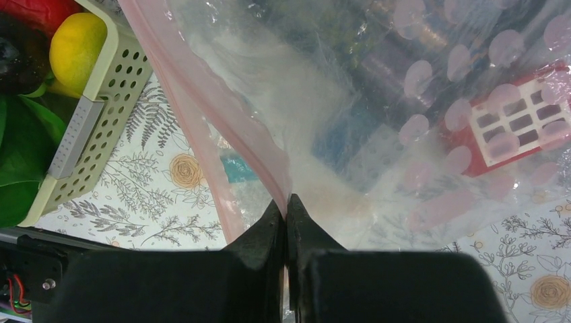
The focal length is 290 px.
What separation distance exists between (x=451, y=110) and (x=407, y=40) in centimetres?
7.2

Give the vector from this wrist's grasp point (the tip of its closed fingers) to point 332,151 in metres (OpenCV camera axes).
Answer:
(0.046, -0.032, 0.149)

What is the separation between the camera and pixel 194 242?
0.340 m

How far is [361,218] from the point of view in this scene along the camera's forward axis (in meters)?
0.309

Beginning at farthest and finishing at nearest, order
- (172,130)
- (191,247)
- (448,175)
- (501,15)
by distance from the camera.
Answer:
1. (191,247)
2. (172,130)
3. (448,175)
4. (501,15)

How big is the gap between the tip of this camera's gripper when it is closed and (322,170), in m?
0.159

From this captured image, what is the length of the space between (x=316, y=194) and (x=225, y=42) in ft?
0.594

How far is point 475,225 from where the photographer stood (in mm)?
295

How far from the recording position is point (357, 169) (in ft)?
0.981

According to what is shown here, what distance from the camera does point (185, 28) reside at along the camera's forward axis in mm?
292

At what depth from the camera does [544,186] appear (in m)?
0.280

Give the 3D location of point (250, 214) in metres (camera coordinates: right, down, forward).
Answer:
(-0.041, 0.055, 0.322)

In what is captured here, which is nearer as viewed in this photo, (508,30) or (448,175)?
(508,30)

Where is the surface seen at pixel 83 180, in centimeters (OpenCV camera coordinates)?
(-22.0, 1.7, 31.0)

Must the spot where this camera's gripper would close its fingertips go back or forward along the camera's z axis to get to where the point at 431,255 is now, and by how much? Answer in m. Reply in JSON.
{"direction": "back", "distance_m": 0.115}

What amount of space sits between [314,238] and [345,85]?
0.224m

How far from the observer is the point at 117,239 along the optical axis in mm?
353

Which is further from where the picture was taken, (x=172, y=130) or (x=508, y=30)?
(x=172, y=130)

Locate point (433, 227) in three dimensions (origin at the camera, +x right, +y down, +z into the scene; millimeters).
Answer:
(151, 66, 301)

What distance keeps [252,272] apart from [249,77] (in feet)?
0.899

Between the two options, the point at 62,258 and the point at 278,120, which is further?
the point at 62,258

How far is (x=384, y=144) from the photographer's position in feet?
0.944

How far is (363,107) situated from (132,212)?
0.288m

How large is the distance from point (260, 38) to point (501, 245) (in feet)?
1.061

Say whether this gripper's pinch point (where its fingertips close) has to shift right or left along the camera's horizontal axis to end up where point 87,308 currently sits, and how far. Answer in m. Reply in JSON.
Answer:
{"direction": "left", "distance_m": 0.020}

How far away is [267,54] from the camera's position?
288 mm

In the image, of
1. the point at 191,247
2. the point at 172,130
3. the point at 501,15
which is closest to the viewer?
the point at 501,15
